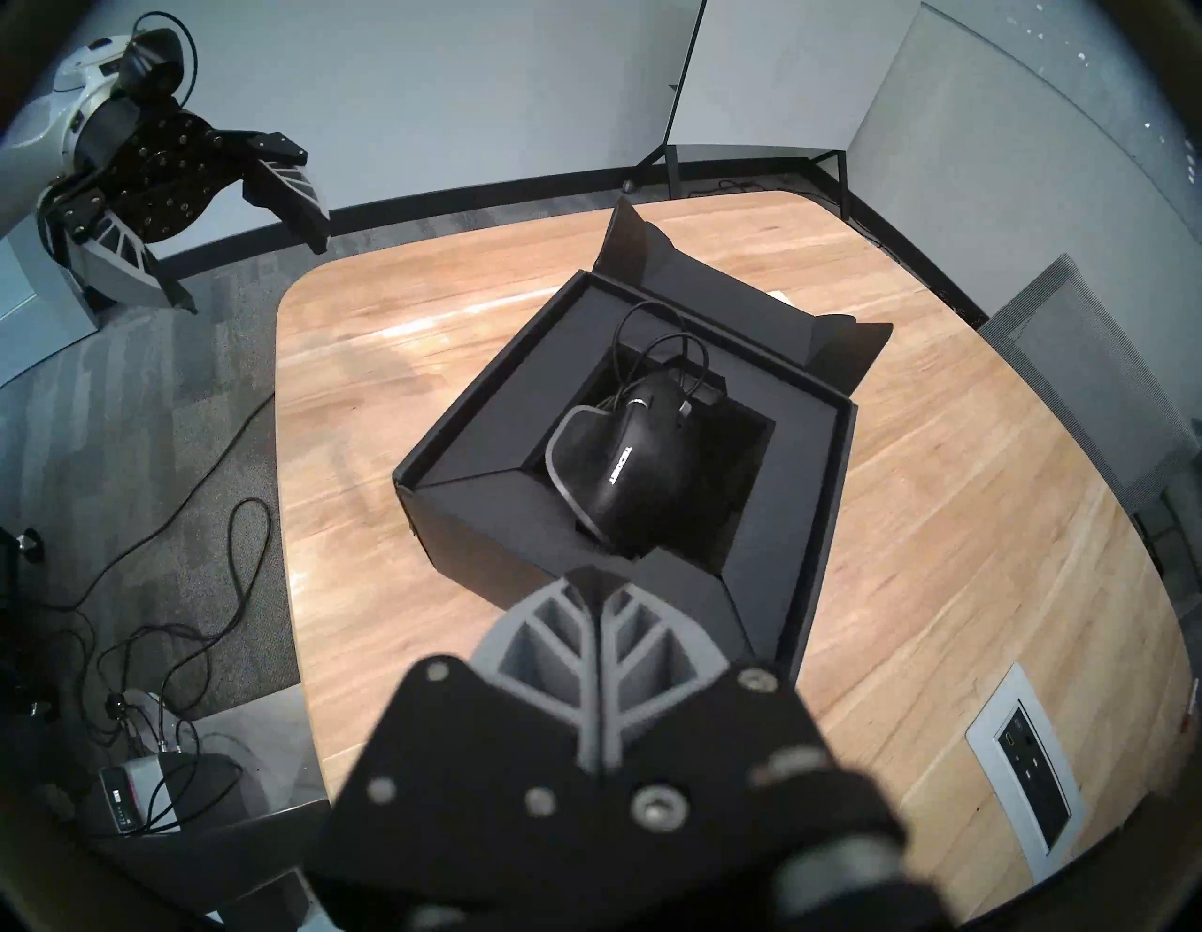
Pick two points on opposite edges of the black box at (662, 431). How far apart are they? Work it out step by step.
Physical size ≈ 23.4 cm
Endpoints: (474, 380), (842, 480)
Size in pixels = √((842 - 474)² + (480 - 380)²) = 381 px
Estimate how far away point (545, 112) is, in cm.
163.2
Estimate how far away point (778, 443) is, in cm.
29.1
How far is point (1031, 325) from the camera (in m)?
0.691
